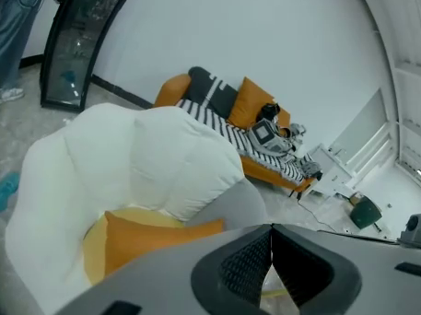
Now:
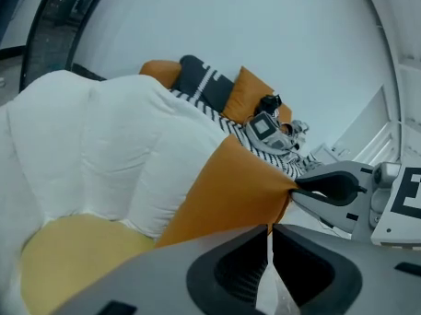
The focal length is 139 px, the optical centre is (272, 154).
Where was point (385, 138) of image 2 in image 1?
[383, 138]
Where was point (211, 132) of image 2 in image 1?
[227, 149]
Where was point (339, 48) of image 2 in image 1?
[336, 55]
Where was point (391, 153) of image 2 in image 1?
[389, 152]
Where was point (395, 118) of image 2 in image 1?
[393, 119]
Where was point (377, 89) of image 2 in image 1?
[374, 92]
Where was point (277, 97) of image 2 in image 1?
[276, 105]
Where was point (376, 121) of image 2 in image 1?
[374, 121]
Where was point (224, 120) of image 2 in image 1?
[230, 127]
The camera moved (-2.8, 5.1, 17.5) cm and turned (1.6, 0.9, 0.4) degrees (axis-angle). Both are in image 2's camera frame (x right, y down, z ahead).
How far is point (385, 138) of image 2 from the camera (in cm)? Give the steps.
Match in image 1: (383, 138)
Lens distortion: too large to triangulate
Depth by eye: about 330.8 cm
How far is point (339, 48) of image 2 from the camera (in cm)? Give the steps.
Match in image 1: (336, 55)
Lens distortion: too large to triangulate
Depth by eye: about 137.9 cm
